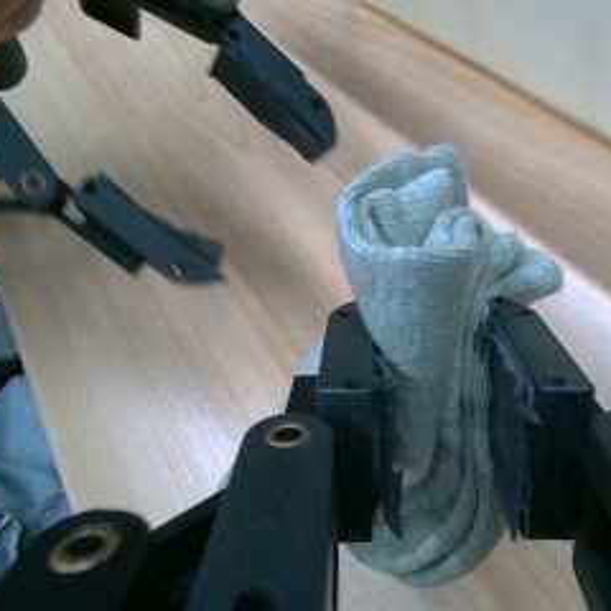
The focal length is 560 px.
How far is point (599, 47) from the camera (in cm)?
15.9
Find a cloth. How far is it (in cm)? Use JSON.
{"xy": [431, 263], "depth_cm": 8.1}
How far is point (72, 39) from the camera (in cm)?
34.5
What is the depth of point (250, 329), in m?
0.199
